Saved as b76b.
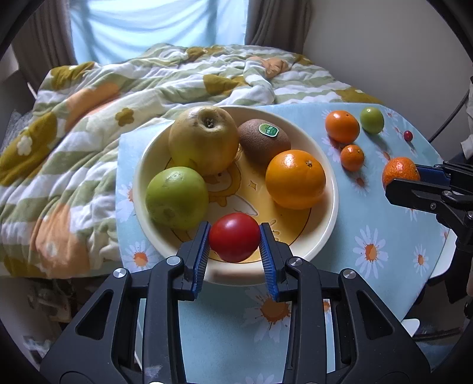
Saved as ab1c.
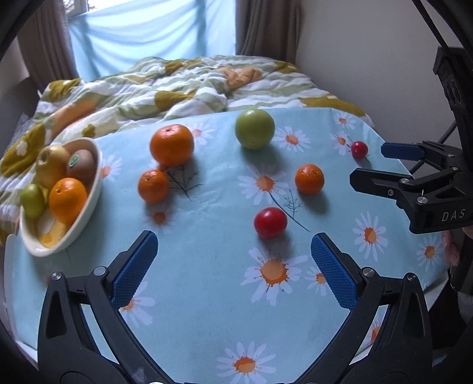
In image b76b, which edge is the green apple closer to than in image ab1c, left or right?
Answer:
left
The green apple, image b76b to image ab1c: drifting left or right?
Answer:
right
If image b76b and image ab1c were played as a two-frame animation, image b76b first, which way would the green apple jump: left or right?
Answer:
right
